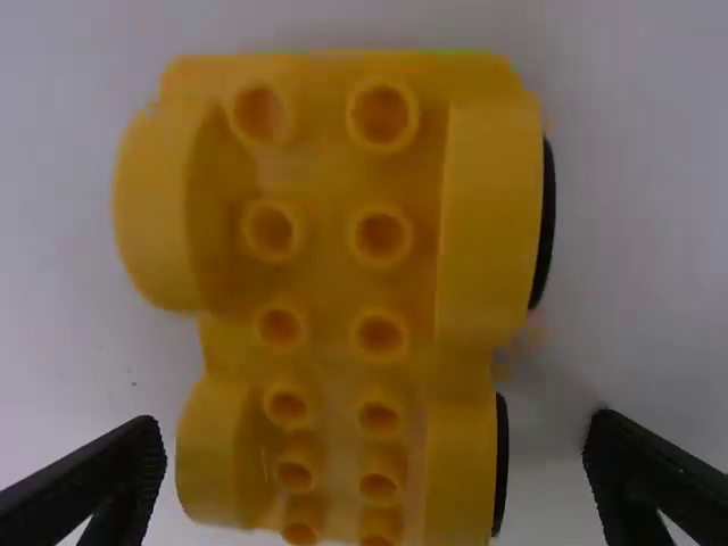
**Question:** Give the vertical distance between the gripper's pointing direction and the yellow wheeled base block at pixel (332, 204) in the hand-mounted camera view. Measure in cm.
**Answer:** The yellow wheeled base block is 5.4 centimeters up.

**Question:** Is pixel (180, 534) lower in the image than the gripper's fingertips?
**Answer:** Yes.

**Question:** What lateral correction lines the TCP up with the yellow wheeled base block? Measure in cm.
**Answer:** Looks like 0.6 centimeters to the left.

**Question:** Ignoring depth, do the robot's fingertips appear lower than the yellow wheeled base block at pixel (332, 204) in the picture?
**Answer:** Yes.

